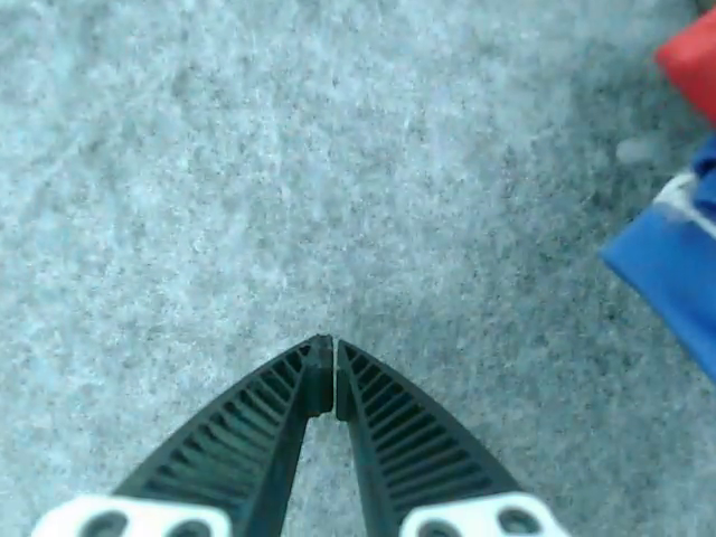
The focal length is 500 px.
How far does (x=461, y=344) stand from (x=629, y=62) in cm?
9.5

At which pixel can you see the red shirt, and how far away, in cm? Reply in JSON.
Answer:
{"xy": [694, 56], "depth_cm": 8.4}

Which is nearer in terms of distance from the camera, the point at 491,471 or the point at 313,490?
the point at 491,471

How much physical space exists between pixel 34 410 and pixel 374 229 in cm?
10.4

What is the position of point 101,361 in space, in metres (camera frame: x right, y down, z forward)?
(-0.072, 0.025, 0.137)

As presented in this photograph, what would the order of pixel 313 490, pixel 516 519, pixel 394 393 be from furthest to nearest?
pixel 313 490 > pixel 394 393 > pixel 516 519

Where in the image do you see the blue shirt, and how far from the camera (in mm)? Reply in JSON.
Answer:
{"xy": [674, 263], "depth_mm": 91}

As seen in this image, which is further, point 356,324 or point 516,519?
point 356,324

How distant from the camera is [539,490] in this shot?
5.28 inches

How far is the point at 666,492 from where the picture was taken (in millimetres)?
135

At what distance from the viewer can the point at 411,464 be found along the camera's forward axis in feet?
0.29

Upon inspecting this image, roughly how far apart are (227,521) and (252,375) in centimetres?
4.2

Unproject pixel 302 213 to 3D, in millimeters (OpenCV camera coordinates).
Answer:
(-19, -16, 141)

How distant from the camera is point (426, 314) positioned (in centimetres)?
13.9

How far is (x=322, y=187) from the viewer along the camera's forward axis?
14.2 cm

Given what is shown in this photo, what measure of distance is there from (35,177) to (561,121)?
0.15 metres

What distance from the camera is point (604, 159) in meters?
0.14

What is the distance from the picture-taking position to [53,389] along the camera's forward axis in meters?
0.14

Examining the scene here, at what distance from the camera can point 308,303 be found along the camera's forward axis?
13.9 cm
